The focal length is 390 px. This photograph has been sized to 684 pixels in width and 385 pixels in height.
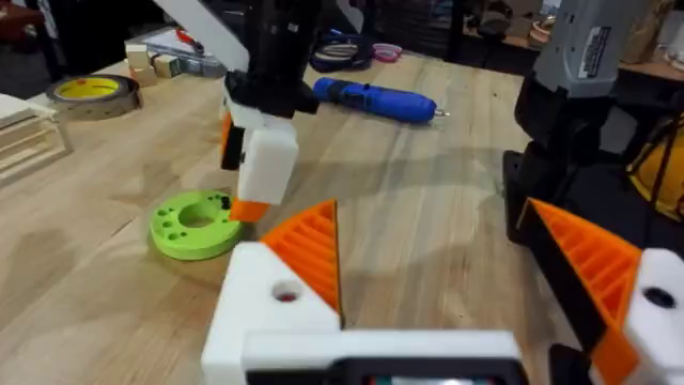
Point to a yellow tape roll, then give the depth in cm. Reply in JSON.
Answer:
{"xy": [91, 94], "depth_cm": 58.1}

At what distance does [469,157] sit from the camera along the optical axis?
1.850 feet

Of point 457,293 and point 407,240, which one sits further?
point 407,240

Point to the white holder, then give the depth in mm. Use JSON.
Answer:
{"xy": [262, 314], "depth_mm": 123}

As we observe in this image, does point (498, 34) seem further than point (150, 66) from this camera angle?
Yes

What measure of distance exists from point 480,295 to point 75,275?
361 millimetres

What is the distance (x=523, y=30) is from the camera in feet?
5.470

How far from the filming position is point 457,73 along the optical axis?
2.782 feet

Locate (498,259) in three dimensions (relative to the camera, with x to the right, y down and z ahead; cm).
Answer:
(16.4, 6.5, 40.1)

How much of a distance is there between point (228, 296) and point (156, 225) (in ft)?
0.896

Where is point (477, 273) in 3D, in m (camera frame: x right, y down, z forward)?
(0.136, 0.076, 0.383)

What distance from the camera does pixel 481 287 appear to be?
370mm

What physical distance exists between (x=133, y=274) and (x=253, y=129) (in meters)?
0.182

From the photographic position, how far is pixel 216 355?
0.115 m

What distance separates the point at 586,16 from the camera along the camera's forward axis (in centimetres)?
33.2

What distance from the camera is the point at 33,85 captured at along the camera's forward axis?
245.8 cm

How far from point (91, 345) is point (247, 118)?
20.5cm

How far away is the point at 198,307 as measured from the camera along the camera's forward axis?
0.323 m

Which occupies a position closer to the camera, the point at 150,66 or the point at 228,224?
the point at 228,224
